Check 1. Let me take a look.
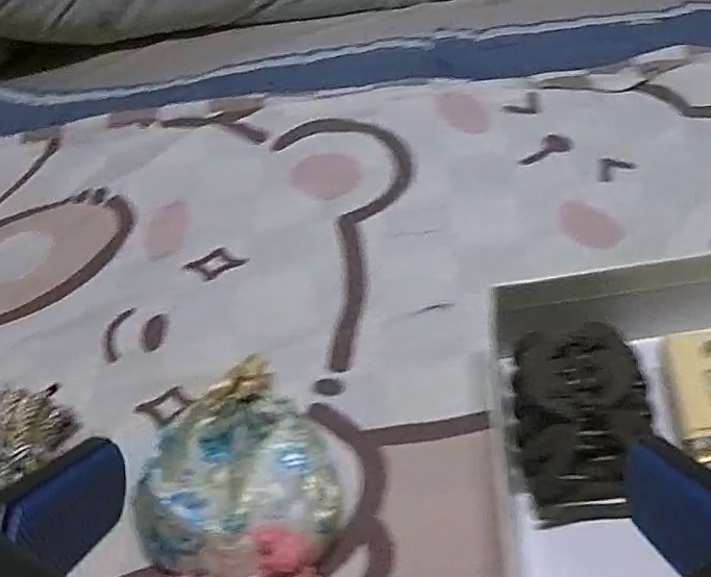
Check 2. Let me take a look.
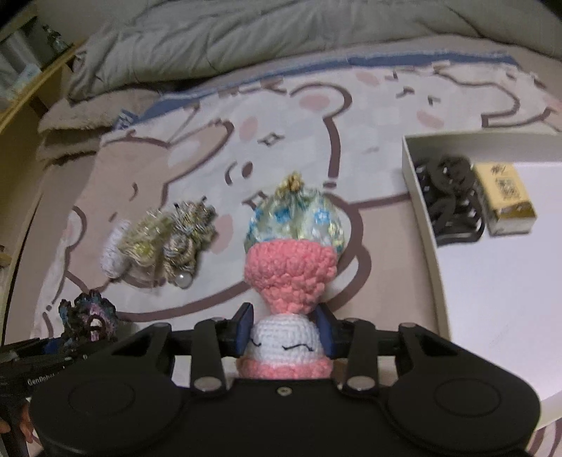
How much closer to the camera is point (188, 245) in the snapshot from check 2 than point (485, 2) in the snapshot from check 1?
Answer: 40.8 centimeters.
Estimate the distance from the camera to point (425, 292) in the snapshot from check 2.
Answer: Roughly 19.7 centimeters.
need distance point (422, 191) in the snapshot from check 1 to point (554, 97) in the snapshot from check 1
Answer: Roughly 13.0 centimeters.
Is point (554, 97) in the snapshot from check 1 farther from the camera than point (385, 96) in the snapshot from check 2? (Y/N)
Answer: Y.
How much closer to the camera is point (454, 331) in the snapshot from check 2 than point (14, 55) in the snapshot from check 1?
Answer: 59.7 centimeters.
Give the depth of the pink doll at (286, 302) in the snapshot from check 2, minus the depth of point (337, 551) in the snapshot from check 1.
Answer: -19.1 centimeters.
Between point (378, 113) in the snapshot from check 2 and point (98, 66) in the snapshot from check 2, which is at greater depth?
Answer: Point (98, 66) in the snapshot from check 2.
